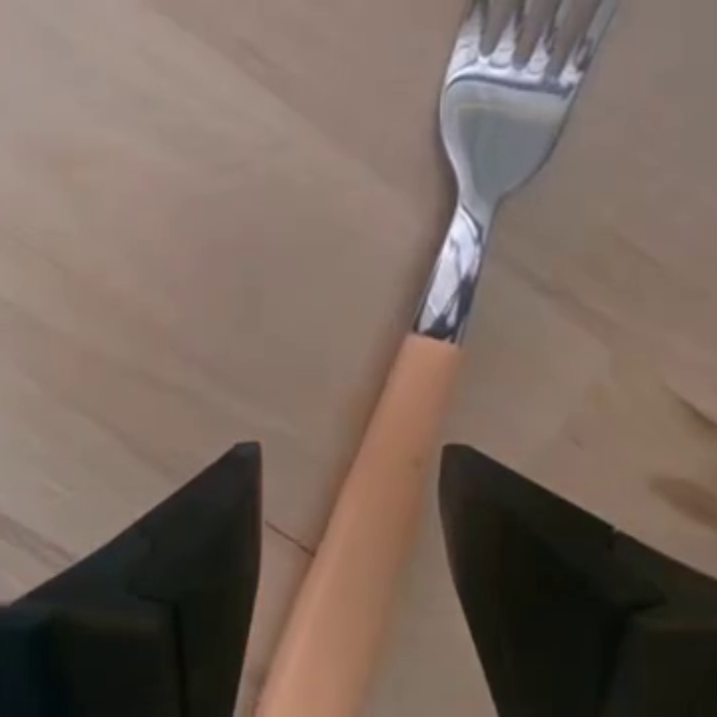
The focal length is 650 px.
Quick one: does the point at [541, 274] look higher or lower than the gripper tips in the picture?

higher

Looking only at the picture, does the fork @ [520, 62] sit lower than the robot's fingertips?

no

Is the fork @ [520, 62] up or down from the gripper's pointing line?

up

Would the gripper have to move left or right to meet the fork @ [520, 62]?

right

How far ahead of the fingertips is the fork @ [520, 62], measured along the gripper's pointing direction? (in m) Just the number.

0.028

